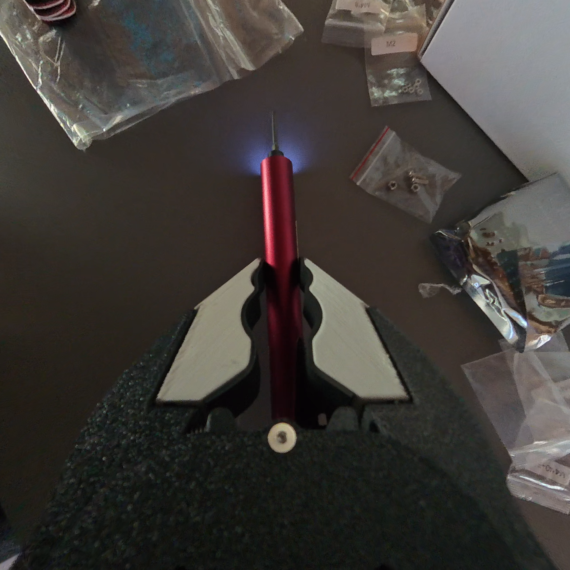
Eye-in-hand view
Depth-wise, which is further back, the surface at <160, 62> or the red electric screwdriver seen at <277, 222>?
the surface at <160, 62>
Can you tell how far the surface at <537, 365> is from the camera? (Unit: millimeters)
about 144 mm
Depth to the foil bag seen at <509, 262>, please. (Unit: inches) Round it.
about 5 in
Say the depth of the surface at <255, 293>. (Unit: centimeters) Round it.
about 10 cm
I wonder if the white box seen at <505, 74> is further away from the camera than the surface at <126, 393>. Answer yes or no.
yes
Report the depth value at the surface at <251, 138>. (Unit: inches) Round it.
about 6 in
